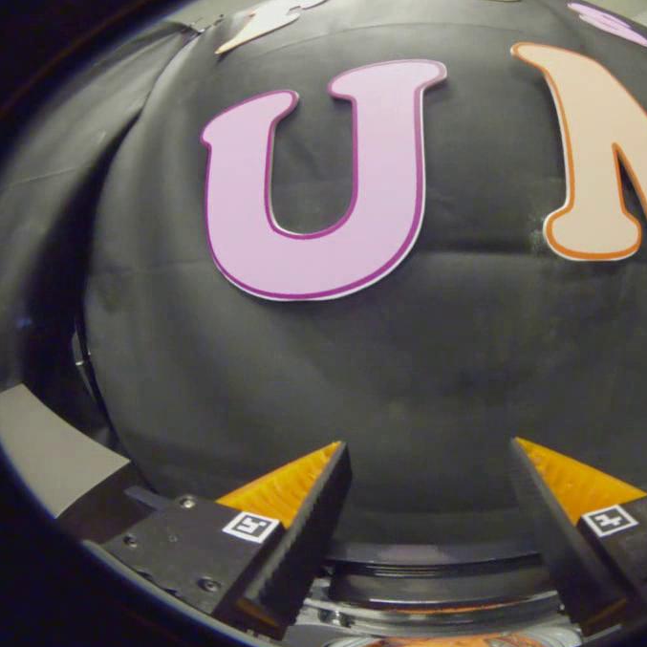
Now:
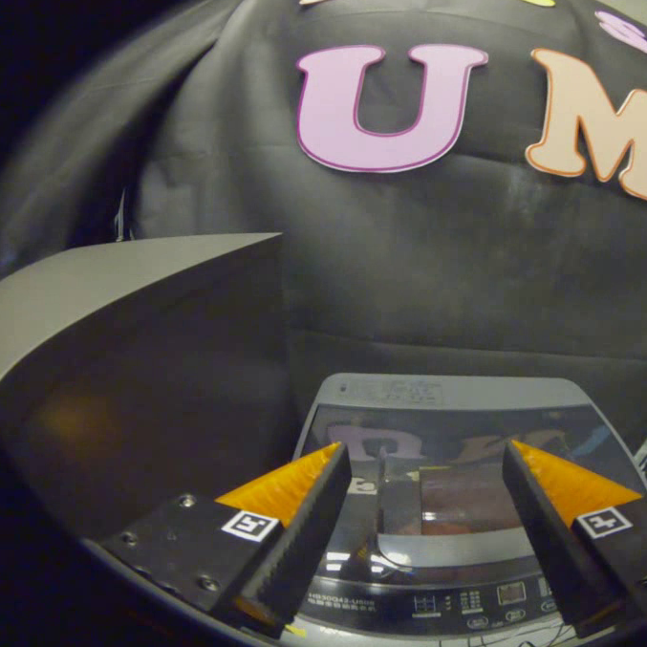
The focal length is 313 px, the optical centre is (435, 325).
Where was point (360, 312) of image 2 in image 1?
hidden
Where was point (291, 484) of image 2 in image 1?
on the gripper
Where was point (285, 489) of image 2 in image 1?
on the gripper
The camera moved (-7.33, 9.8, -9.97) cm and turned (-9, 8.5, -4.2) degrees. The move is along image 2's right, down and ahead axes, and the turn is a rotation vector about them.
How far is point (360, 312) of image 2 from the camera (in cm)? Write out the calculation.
In image 1: hidden, so can't triangulate
Depth ≈ 41.7 cm
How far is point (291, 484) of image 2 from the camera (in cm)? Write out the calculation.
In image 1: it moves with the camera, so can't triangulate
Depth ≈ 10.1 cm
